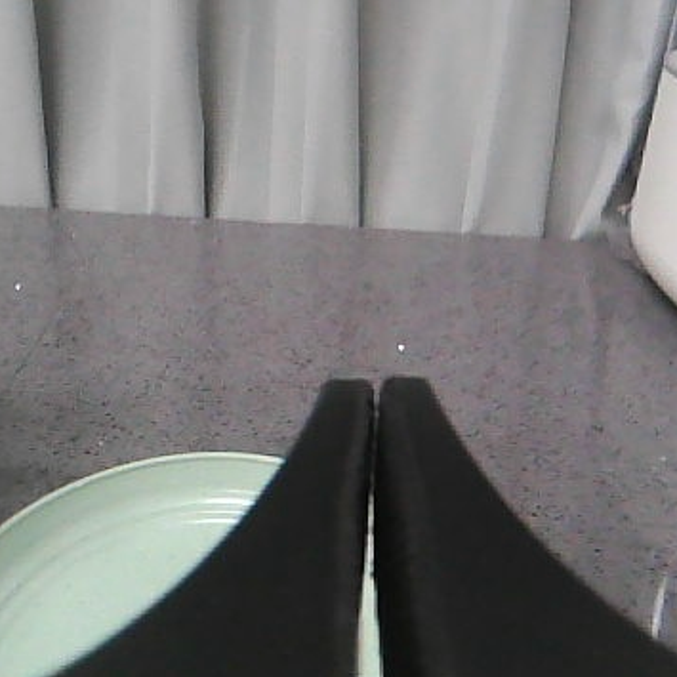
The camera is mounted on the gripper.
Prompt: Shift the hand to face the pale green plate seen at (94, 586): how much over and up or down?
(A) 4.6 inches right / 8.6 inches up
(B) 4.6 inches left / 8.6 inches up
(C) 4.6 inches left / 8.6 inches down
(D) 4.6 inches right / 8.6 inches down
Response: C

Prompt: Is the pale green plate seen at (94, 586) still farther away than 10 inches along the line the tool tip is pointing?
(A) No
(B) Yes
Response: A

